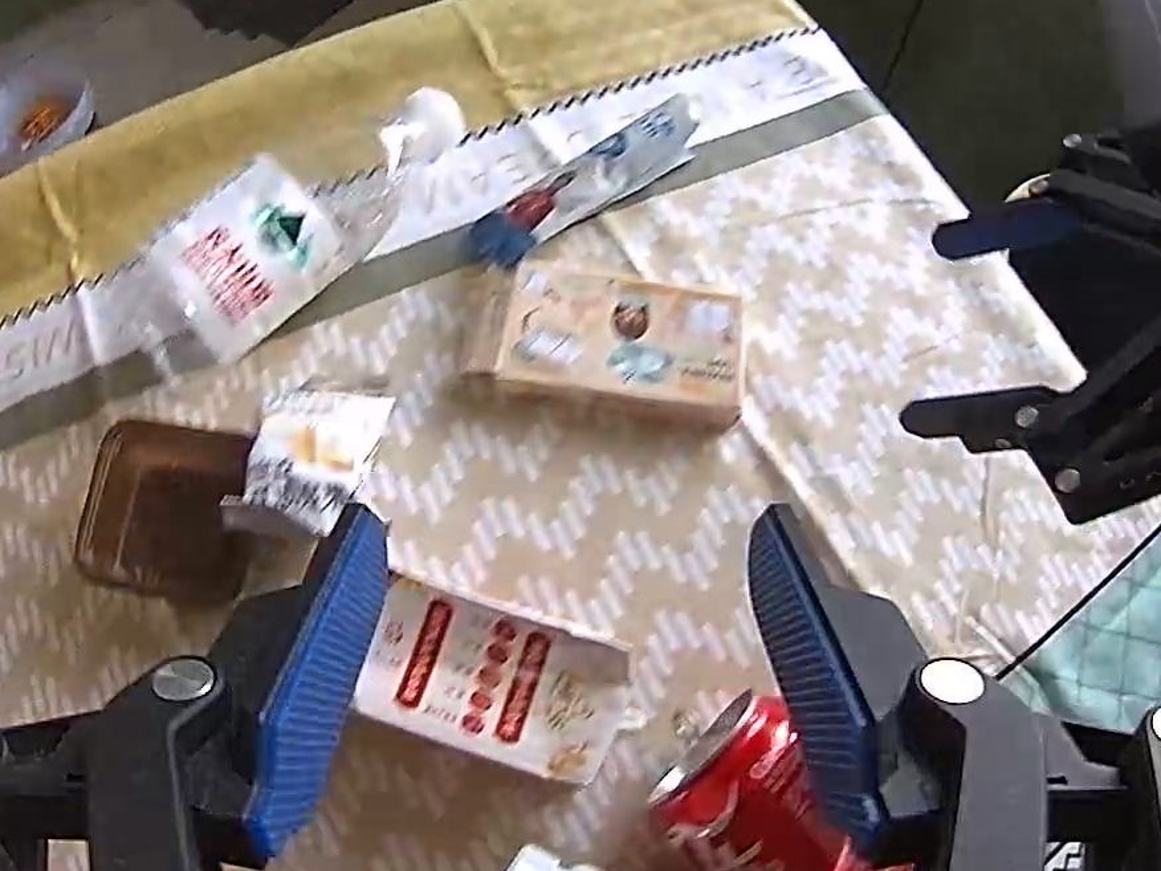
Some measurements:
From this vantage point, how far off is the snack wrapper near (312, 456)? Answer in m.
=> Roughly 0.272 m
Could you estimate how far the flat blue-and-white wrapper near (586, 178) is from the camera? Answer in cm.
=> Roughly 36.3 cm
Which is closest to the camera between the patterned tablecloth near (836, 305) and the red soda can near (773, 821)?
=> The red soda can
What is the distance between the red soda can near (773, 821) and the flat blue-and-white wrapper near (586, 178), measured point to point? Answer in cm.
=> Roughly 27.0 cm
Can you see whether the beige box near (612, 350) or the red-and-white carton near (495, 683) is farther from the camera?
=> The beige box
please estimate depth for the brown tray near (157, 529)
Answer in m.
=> Roughly 0.292 m
